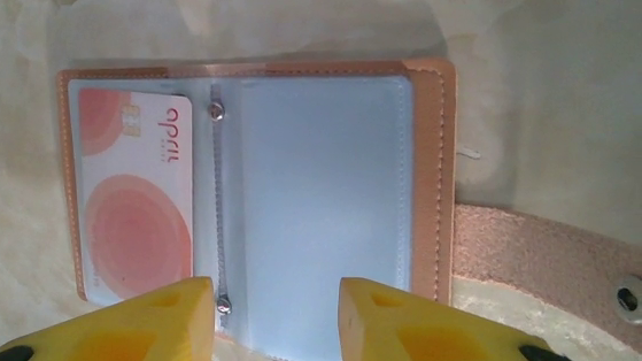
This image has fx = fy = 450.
Gripper aimed at the pink card, within 40 mm?
No
Looking down the gripper's axis, how far ahead of the tips is the pink card?
Approximately 77 mm.
